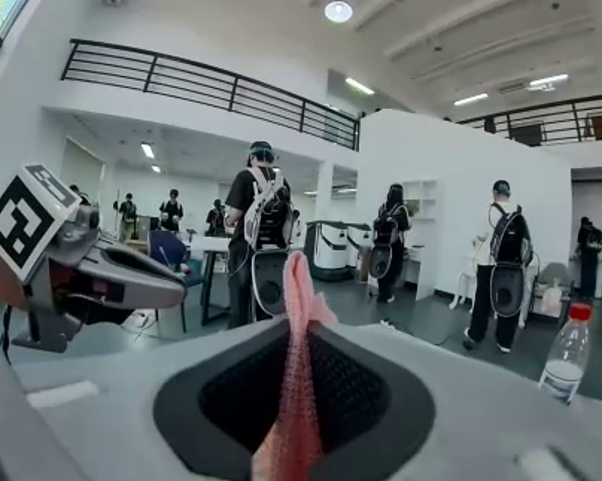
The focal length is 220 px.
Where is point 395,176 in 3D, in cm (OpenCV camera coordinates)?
(177.0, -116.5, 388.7)

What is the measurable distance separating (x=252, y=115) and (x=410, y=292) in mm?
4108

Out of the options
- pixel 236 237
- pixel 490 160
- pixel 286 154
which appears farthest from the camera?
pixel 286 154

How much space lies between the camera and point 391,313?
8.530 ft

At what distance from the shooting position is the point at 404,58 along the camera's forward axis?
4850 millimetres

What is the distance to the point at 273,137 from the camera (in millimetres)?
3824

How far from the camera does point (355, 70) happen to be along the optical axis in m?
4.673

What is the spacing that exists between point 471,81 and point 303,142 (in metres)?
6.046

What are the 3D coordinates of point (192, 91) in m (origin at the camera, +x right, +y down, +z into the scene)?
(-1.835, -2.444, 3.061)

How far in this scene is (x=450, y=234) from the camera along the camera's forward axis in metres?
3.091

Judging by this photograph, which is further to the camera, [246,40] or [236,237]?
[246,40]

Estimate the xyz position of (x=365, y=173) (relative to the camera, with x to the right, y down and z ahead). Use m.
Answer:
(1.392, -1.416, 4.558)

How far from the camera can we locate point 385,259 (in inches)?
112.88

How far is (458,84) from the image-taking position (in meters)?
5.221

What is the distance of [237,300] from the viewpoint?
5.174ft

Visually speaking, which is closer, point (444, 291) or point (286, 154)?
point (444, 291)

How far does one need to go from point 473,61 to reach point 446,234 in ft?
18.074

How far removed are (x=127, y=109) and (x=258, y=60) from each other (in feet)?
8.786

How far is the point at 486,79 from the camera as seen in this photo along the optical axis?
459.4cm

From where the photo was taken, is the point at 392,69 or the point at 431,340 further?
the point at 392,69

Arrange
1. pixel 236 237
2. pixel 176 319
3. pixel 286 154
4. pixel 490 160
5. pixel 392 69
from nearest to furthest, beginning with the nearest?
pixel 236 237 → pixel 176 319 → pixel 490 160 → pixel 286 154 → pixel 392 69

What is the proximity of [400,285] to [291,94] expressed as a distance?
4179 mm

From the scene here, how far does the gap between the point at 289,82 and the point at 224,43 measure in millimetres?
1556
